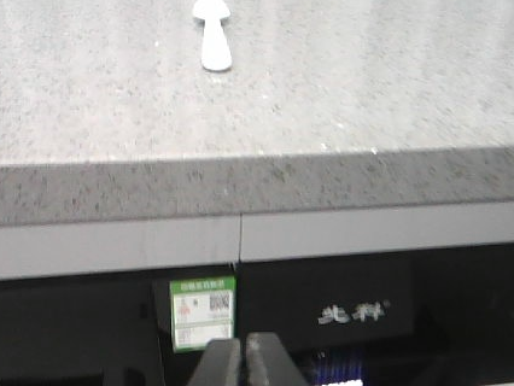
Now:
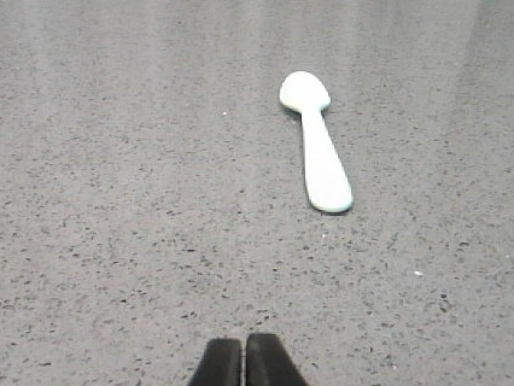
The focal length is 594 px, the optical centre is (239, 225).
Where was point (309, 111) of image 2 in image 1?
[211, 20]
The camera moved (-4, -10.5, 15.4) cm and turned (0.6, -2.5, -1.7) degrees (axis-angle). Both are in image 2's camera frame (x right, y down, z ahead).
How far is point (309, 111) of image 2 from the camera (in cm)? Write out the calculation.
Same point in image 1: (211, 20)
Lens distortion: small
Without the rotation = (211, 20) rotated by (-0.6, 2.5, 1.7) degrees = (243, 27)
Disparity in y = 27 - 111 = -84 px
Pixels from centre = 27 - 225 = -198 px
Depth = (focal length * move down - pixels from centre * move ahead) / disparity = (594 * (-10.5) - (-198) * 15.4) / (-84) = (-6237 - (-3049.2)) / (-84) = -3187.8 / (-84) = 38.0 cm
